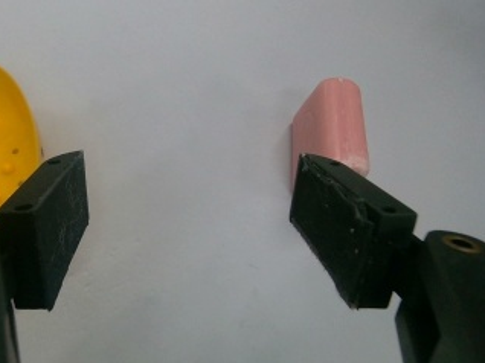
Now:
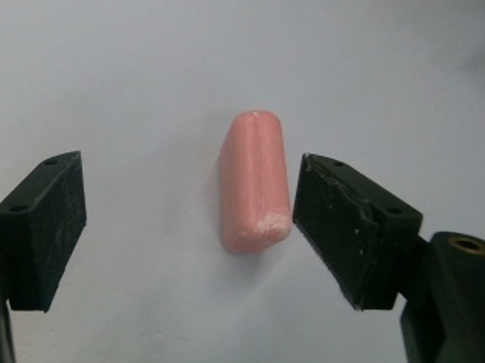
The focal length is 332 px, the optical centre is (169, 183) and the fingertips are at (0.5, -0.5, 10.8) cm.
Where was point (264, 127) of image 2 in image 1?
[347, 91]
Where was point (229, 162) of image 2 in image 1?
[311, 118]
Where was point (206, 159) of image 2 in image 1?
[280, 124]
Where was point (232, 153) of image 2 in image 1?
[315, 110]
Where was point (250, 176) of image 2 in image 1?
[335, 126]
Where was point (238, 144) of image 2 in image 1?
[322, 102]
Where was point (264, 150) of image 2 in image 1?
[347, 107]
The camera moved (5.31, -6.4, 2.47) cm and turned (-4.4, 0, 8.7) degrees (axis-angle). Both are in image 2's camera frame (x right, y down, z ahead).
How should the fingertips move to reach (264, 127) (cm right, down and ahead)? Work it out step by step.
In image 1: (347, 91)
Lens distortion: small
Without the rotation = (347, 91) rotated by (4.4, 0, -8.7) degrees = (334, 36)
Parallax in y = 36 − 127 = -91 px
Pixels from centre = 36 − 183 = -147 px
Depth = (focal length × move down − pixels from centre × move ahead) / parallax = (332 × (-6.4) − (-147) × 2.47) / (-91) = (-2124.8 − (-363.09)) / (-91) = -1761.71 / (-91) = 19.4 cm
Right of the camera = (x − centre x) × depth / focal length = (264 − 169) × 19.4 / 332 = 5.6 cm
Down from the camera = (y − centre y) × depth / focal length = (127 − 183) × 19.4 / 332 = -3.3 cm
Offset = (right, down, depth) − fingertips = (5.6, -3.3, 19.4) − (0.5, -0.5, 10.8) = (5.1, -2.8, 8.6) cm
Between the fingers? no
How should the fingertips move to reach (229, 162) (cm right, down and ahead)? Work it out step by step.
In image 1: (311, 118)
Lens distortion: small
Without the rotation = (311, 118) rotated by (4.4, 0, -8.7) degrees = (300, 70)
Parallax in y = 70 − 162 = -92 px
Pixels from centre = 70 − 183 = -113 px
Depth = (focal length × move down − pixels from centre × move ahead) / parallax = (332 × (-6.4) − (-113) × 2.47) / (-92) = (-2124.8 − (-279.11)) / (-92) = -1845.69 / (-92) = 20.1 cm
Right of the camera = (x − centre x) × depth / focal length = (229 − 169) × 20.1 / 332 = 3.6 cm
Down from the camera = (y − centre y) × depth / focal length = (162 − 183) × 20.1 / 332 = -1.3 cm
Offset = (right, down, depth) − fingertips = (3.6, -1.3, 20.1) − (0.5, -0.5, 10.8) = (3.1, -0.8, 9.3) cm
Between the fingers? no
